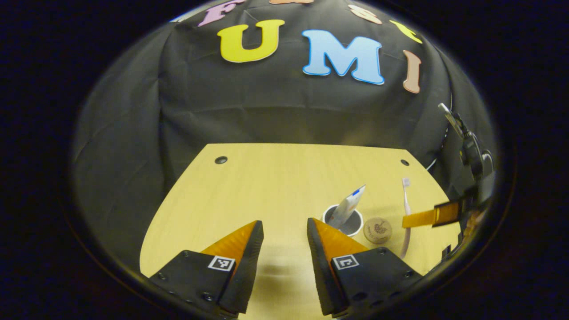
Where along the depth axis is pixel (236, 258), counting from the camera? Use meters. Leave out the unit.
0.072
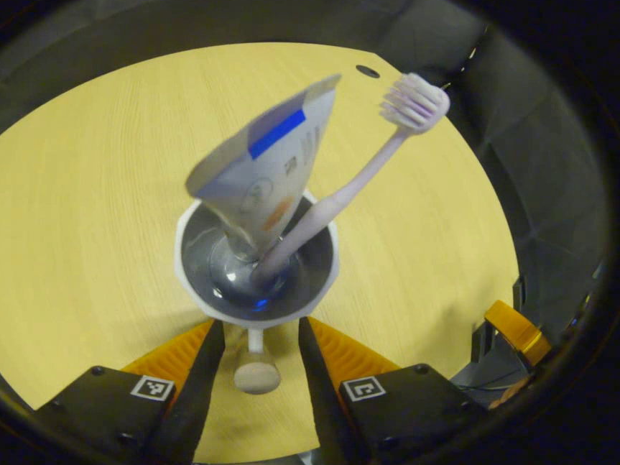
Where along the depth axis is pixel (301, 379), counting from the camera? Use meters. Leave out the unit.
0.171
